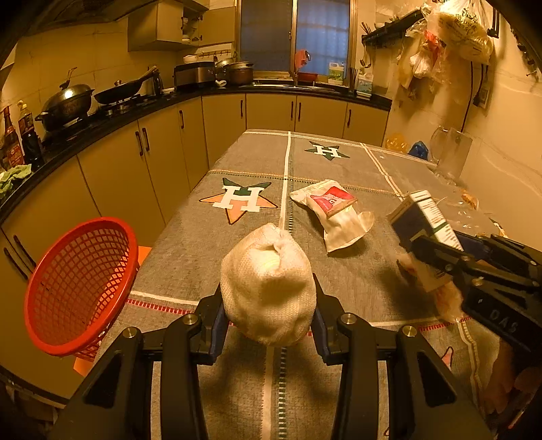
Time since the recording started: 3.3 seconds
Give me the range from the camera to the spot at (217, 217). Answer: 9.8 in or so.
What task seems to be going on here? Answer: A robot seems to be picking up or moving items on the table.
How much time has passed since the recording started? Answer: 3.3 seconds
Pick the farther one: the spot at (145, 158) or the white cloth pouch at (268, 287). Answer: Farther: the spot at (145, 158)
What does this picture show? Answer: A kitchen with tan cabinets and dark counters, where black gripper arms reach over a cloth-covered table with a pale crumpled item held in the middle.
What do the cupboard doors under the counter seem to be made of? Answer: They look like wood or a wood-like board with a tan finish.
